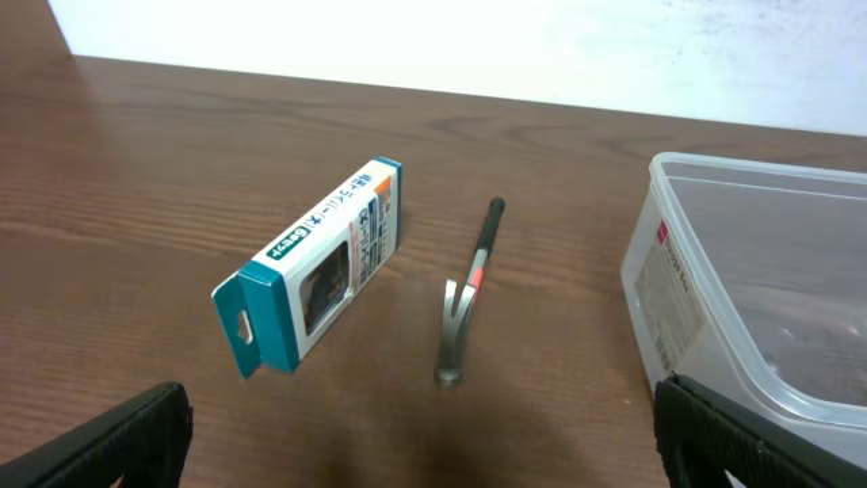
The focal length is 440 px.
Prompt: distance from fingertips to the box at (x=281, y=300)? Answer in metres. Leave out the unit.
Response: 0.151

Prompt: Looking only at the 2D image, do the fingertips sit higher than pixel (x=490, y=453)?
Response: yes

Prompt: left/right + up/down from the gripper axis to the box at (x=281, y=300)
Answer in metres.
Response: left 0.079, down 0.051

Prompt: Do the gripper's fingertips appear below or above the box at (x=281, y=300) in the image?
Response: below

